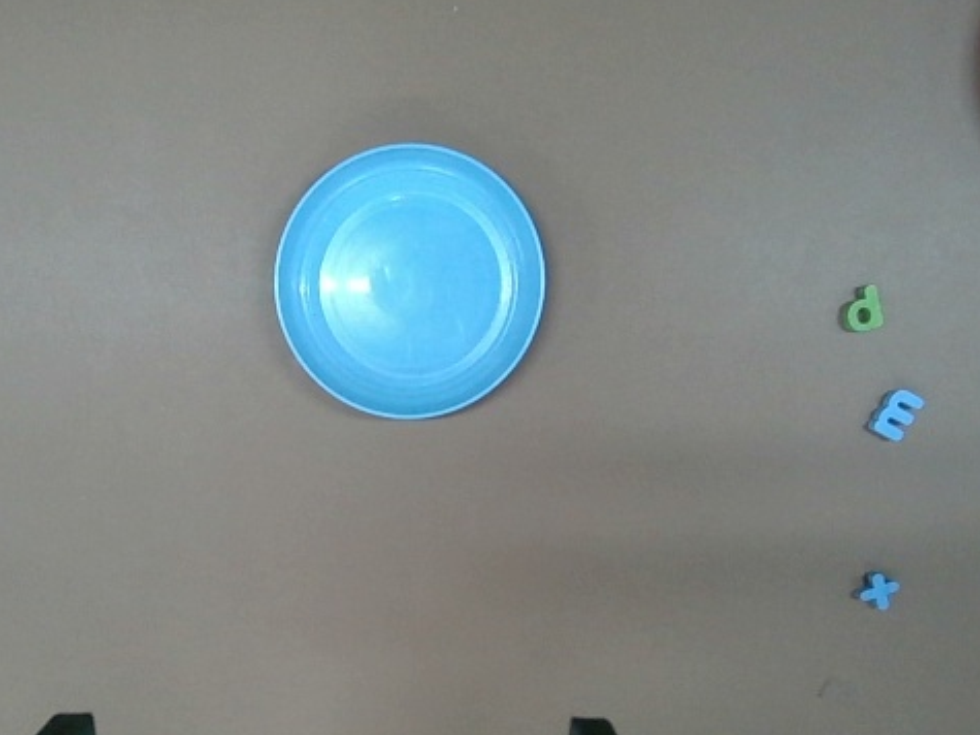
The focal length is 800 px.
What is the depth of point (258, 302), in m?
0.616
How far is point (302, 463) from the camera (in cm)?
63.2
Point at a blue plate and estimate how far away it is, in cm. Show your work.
Pixel: (409, 267)
Edges: (409, 145), (409, 418)
Size in pixels = 418 - 145 = 273 px
True size: about 19.7 cm
Distance = focal length * true size / size in pixels = 800 * 19.7 / 273 = 57.7 cm
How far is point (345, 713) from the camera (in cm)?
66.1
